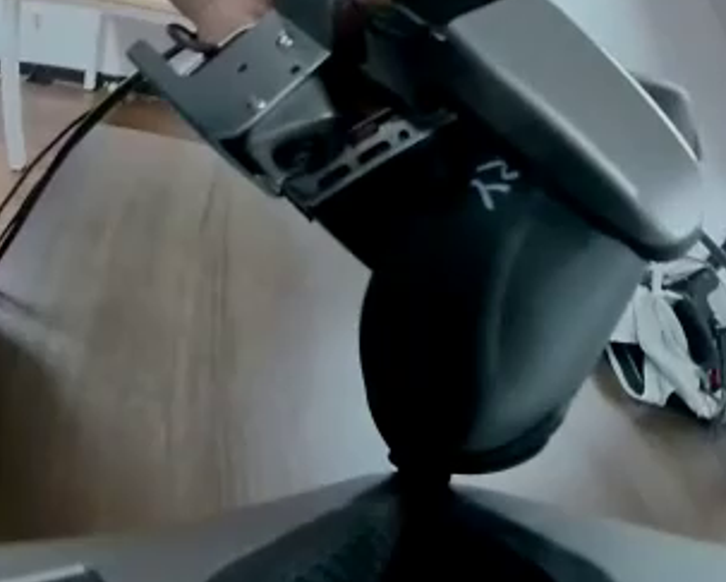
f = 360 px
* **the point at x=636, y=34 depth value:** 74.0 inches
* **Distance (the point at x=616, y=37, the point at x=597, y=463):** 120.6 inches
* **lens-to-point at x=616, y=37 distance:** 75.3 inches
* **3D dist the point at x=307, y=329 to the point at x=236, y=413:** 3.9 inches
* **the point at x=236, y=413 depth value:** 9.4 inches
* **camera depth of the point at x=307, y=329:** 12.4 inches
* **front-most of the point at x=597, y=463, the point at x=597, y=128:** the point at x=597, y=128
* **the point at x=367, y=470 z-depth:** 9.6 inches
